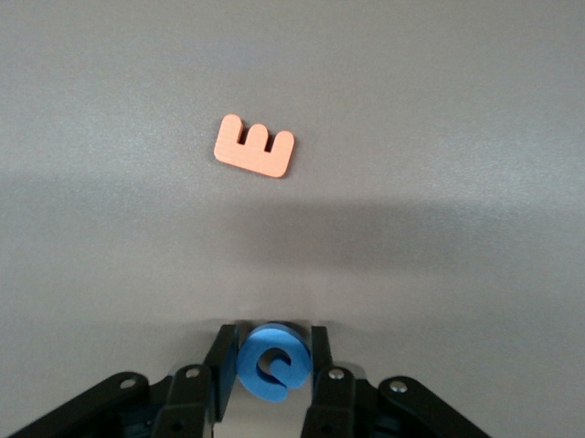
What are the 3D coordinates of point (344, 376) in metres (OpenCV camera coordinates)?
(0.016, 0.050, 0.116)

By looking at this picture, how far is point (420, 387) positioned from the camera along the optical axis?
0.359 feet

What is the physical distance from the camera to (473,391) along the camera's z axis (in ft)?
0.565

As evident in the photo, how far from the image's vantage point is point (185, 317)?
163 mm

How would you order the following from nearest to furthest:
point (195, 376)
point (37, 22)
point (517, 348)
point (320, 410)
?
1. point (320, 410)
2. point (195, 376)
3. point (37, 22)
4. point (517, 348)

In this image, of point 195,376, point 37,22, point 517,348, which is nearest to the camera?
point 195,376

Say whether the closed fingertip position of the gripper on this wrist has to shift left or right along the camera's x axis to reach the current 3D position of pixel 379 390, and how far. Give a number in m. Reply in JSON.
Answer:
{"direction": "right", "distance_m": 0.037}

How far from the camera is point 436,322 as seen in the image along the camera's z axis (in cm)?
16.9

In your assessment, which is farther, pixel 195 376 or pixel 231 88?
pixel 231 88

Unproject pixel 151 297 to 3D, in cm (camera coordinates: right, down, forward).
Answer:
(-6.6, 3.4, 16.2)

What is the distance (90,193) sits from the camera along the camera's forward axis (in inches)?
6.18

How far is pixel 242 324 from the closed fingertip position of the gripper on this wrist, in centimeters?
2.1

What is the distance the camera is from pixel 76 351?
16.2 cm

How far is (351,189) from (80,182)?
0.121m

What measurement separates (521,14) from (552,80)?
0.033 meters

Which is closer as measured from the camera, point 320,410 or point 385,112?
point 320,410

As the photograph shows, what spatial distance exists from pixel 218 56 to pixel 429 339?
0.163 m

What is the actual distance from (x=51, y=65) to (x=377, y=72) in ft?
0.468

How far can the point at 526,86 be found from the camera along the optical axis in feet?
0.530

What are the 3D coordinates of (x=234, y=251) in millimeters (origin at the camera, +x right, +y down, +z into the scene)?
(-28, 13, 162)

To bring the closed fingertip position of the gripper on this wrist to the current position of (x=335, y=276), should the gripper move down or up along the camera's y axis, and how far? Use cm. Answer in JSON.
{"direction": "up", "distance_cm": 3.7}

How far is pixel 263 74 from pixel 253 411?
0.156 m

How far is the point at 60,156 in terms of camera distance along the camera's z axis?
15.5 cm

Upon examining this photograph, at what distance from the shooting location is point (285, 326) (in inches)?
6.09

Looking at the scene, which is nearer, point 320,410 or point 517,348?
point 320,410

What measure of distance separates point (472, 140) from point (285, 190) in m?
0.089

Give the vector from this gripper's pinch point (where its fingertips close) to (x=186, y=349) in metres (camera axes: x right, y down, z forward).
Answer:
(-0.040, -0.003, 0.000)
